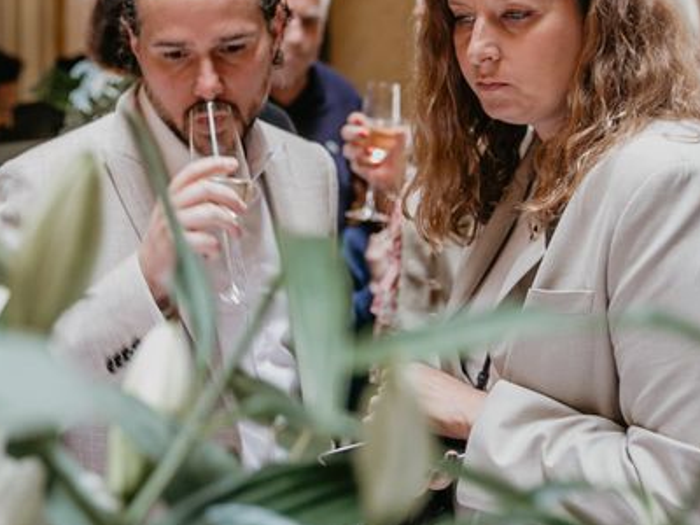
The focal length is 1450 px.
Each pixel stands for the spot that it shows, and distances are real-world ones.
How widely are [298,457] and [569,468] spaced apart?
2.62 feet

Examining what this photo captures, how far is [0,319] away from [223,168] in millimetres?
888

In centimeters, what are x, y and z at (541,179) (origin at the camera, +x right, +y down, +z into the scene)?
(21, -9, 163)

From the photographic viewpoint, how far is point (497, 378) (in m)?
1.62

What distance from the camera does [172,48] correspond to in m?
1.81

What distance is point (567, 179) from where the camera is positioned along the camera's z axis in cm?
157

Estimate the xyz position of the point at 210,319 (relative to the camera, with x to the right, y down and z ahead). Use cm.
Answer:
(-6, 2, 63)

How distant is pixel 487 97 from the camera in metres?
1.65

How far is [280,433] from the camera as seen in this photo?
0.74m

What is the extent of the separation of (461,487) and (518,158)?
0.56 meters

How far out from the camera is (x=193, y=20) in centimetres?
181

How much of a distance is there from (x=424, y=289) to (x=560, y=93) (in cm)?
61

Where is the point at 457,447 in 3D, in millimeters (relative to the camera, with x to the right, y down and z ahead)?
(126, 216, 1718)

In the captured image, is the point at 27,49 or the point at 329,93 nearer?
the point at 329,93

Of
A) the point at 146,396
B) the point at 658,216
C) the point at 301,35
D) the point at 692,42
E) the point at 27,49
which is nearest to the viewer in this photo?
the point at 146,396

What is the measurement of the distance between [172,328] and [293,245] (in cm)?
9

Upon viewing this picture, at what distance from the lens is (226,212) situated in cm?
146

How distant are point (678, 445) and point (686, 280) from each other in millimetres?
158

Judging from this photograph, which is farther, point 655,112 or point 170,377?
point 655,112

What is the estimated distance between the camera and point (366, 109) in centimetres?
299

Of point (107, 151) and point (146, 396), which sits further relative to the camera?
point (107, 151)

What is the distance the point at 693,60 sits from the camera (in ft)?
5.53

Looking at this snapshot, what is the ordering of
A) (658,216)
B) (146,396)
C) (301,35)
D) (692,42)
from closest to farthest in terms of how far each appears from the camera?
(146,396), (658,216), (692,42), (301,35)
